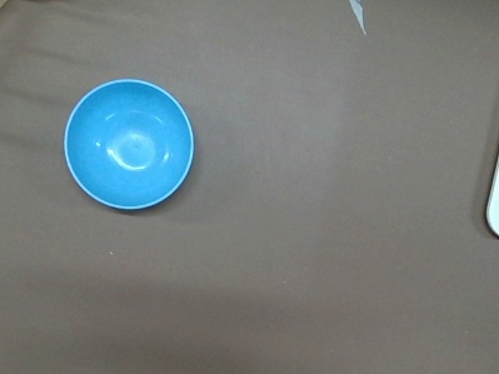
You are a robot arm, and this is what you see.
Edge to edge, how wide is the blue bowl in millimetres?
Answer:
135
